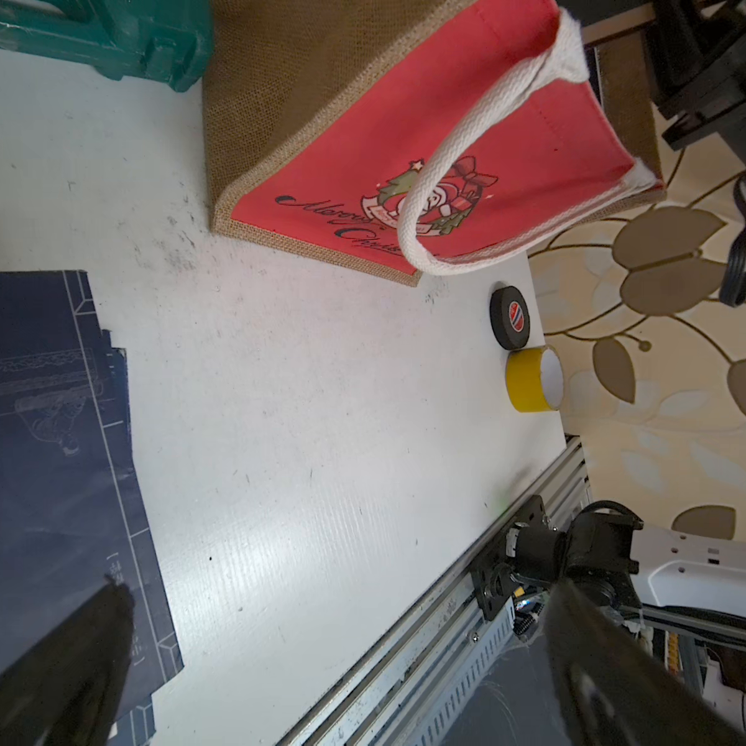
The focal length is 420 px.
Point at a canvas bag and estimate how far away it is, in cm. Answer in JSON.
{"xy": [380, 112], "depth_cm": 22.3}
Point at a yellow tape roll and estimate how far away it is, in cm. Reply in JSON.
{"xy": [534, 366], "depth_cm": 57.7}
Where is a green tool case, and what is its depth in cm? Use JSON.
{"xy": [132, 37], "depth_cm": 25.1}
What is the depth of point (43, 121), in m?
0.255
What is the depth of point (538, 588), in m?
0.530
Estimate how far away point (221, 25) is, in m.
0.313
